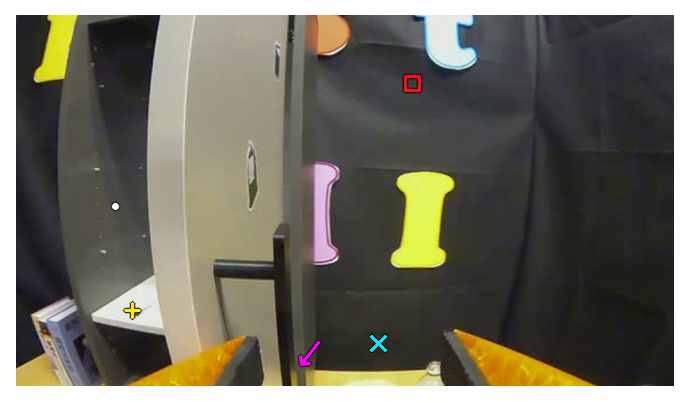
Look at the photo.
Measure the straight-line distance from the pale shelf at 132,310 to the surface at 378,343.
Just about 840 millimeters.

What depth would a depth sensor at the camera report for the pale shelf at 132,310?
The pale shelf at 132,310 sits about 564 millimeters away.

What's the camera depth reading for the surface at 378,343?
About 1177 millimeters from the camera.

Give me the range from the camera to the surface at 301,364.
About 543 millimeters.

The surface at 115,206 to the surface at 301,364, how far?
Straight line: 467 millimeters.

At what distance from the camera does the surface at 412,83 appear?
The surface at 412,83 sits about 1036 millimeters away.

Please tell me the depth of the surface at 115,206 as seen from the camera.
628 millimeters or so.

